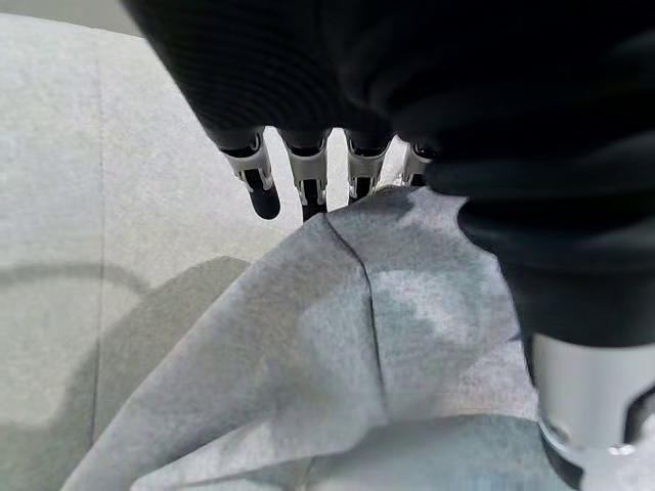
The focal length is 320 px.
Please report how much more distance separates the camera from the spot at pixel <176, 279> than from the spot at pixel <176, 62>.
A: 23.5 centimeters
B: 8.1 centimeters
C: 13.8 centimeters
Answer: A
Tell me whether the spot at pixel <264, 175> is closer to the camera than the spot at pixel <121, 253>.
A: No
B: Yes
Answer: B
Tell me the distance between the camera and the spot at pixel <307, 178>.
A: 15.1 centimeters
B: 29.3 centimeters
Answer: A
